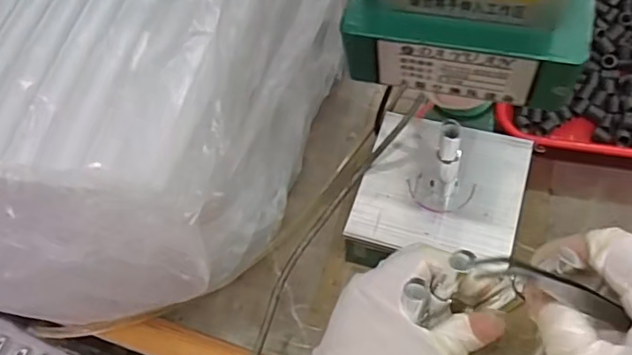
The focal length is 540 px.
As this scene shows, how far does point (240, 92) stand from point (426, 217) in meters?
0.168

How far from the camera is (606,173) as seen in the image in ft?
1.520

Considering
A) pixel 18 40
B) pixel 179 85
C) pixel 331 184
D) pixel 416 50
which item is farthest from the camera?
pixel 331 184

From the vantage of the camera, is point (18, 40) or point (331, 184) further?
point (331, 184)

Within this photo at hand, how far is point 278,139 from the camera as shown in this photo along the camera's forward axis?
0.451m

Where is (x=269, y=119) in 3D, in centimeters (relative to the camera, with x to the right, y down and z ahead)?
(-3.9, -4.9, 45.2)

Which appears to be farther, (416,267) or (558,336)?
(416,267)

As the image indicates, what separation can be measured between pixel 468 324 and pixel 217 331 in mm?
221

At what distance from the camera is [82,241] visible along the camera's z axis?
0.930 ft

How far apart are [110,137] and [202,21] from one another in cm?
10.5

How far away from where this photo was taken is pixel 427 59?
0.228 meters

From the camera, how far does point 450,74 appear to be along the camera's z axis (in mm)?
232

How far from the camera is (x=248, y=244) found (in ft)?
1.355

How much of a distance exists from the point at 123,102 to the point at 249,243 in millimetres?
142

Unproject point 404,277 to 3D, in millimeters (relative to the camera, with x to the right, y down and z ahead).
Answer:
(50, 56, 300)

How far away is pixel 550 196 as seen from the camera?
45.7 cm

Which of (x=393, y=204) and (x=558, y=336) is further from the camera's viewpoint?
(x=393, y=204)

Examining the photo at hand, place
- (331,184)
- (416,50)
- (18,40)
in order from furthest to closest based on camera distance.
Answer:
(331,184) > (18,40) > (416,50)

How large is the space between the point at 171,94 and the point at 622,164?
0.381 meters

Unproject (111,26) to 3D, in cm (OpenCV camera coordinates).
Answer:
(-14.7, -10.8, 38.6)

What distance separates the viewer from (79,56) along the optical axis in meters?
0.373

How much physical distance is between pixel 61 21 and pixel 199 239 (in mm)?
217

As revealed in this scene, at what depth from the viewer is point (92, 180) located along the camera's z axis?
0.310 metres
